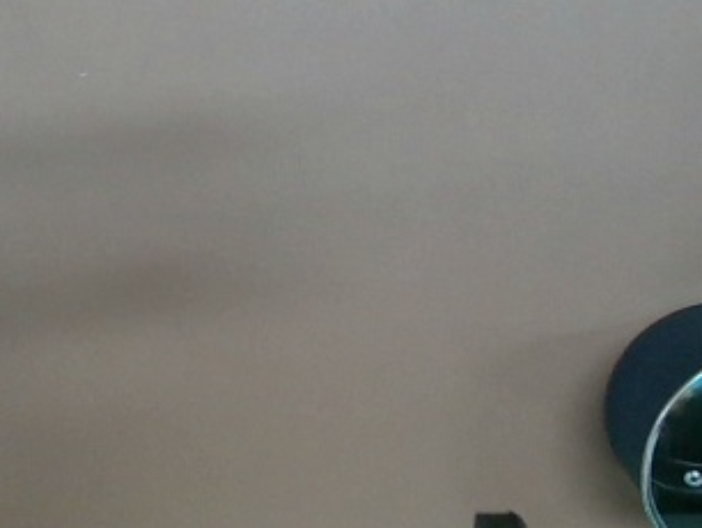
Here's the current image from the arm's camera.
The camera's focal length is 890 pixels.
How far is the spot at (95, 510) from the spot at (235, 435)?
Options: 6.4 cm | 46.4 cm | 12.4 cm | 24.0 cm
12.4 cm

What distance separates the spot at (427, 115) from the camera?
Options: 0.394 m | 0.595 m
0.595 m

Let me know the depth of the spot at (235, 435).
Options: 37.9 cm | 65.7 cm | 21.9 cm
65.7 cm

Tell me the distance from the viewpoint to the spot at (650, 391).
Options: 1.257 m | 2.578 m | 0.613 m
0.613 m

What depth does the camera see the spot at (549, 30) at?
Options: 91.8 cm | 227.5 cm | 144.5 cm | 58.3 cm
58.3 cm

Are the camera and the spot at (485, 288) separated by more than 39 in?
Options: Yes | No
No

